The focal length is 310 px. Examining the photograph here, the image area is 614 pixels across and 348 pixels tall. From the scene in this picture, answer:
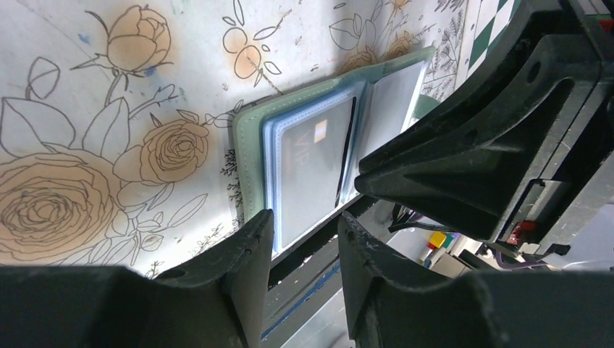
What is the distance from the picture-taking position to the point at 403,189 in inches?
6.90

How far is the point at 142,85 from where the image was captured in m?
0.094

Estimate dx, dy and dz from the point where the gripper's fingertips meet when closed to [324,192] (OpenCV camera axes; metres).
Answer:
(0.012, -0.009, 0.045)

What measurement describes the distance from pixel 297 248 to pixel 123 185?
6.11 inches

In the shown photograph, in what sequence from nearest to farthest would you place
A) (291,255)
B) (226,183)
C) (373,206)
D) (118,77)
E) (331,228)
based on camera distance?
1. (118,77)
2. (226,183)
3. (291,255)
4. (331,228)
5. (373,206)

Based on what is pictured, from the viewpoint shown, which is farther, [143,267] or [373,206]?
[373,206]

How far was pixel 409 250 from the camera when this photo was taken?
593 millimetres

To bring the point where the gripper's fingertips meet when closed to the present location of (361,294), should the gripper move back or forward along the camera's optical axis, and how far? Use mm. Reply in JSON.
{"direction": "back", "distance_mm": 66}

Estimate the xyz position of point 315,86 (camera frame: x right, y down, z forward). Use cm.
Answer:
(0.3, -4.3, 14.8)

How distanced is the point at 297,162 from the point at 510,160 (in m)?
0.096

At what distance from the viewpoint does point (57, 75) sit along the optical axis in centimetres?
7.8

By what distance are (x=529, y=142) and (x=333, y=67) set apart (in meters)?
0.091

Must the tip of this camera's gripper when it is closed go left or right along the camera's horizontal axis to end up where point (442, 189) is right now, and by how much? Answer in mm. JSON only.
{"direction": "right", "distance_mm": 70}

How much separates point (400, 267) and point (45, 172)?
0.331 ft

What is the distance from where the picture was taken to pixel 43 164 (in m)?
0.085

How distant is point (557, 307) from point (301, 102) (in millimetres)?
123

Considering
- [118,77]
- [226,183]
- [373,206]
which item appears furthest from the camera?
[373,206]

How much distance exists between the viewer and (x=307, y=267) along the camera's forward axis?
0.870 feet

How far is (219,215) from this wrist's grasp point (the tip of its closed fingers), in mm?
41

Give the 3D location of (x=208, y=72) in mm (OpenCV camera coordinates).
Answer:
(-35, -36, 107)

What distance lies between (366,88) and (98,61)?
12.5 cm

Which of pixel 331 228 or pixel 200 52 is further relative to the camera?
pixel 331 228

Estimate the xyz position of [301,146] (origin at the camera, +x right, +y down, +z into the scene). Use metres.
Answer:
(-0.003, -0.015, 0.152)

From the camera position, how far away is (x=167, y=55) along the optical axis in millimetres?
94

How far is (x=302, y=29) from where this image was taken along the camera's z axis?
0.419 feet

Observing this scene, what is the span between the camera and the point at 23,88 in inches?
2.93

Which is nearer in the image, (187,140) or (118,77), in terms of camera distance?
(118,77)
